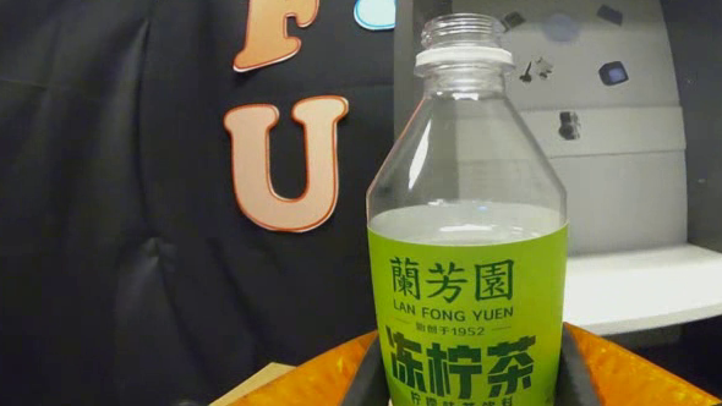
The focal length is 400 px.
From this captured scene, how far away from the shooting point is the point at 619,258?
423mm

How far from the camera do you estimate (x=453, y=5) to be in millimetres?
537

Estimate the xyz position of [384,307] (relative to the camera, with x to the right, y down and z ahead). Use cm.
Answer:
(0.6, 3.7, 11.7)

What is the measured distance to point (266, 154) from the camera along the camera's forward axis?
2.694 ft

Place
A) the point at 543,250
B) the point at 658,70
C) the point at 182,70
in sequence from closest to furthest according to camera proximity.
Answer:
the point at 543,250
the point at 658,70
the point at 182,70

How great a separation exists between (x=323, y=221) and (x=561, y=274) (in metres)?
0.70

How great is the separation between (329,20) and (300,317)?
2.437ft

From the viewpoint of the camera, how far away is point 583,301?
0.966 ft

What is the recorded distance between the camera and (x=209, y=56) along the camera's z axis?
2.844 ft

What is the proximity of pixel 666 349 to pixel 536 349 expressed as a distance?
54.5 centimetres

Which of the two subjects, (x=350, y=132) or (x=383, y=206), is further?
(x=350, y=132)

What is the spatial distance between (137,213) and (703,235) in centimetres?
112.7

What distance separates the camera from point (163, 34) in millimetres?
878

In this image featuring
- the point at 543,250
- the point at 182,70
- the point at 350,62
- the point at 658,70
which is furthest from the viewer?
the point at 182,70

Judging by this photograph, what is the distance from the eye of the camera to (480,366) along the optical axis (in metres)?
0.10

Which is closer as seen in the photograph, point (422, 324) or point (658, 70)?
point (422, 324)

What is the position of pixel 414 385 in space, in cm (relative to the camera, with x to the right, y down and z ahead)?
(1.3, 6.7, 11.4)

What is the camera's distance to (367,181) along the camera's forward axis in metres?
0.75

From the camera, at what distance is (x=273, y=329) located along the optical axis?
0.90m

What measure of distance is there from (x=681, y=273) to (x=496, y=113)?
0.36m

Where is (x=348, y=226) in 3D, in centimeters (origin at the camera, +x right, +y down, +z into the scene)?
(-2.7, 5.4, 77.5)

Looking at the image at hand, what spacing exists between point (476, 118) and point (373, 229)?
48mm

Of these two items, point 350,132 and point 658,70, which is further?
point 350,132
